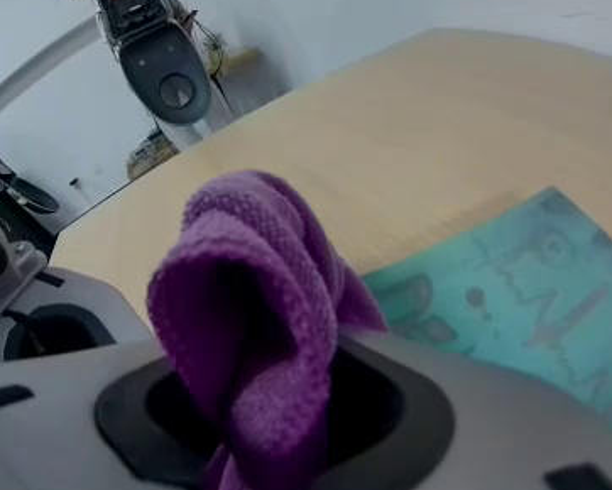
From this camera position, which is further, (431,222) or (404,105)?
(404,105)

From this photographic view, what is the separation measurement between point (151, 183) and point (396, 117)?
0.374 m

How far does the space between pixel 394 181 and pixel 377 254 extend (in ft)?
0.256

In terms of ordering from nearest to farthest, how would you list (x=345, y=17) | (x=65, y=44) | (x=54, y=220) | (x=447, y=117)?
(x=447, y=117), (x=345, y=17), (x=65, y=44), (x=54, y=220)

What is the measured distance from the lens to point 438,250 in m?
0.139

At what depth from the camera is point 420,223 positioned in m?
0.187

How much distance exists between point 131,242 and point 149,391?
0.278 metres

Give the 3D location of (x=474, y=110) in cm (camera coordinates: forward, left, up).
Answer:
(25.2, -20.4, 14.9)

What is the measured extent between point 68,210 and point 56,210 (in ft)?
0.434

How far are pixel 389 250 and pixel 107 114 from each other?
2.579 meters

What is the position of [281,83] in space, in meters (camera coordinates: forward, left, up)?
(1.365, 0.134, 0.986)

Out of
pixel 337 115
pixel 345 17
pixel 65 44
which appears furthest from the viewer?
pixel 65 44

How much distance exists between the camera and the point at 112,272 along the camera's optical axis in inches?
9.58

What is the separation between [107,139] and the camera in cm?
177.5

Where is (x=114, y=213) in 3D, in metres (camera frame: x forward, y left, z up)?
(0.329, 0.295, 0.039)

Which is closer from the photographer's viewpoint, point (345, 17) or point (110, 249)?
point (110, 249)

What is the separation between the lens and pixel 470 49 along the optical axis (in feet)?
1.219

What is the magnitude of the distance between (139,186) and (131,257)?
174mm

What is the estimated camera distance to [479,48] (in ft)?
1.207

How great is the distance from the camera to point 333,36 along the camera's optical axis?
833mm

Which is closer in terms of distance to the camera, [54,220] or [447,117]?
[447,117]

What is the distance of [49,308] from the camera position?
8.7 centimetres

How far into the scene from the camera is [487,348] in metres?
0.102
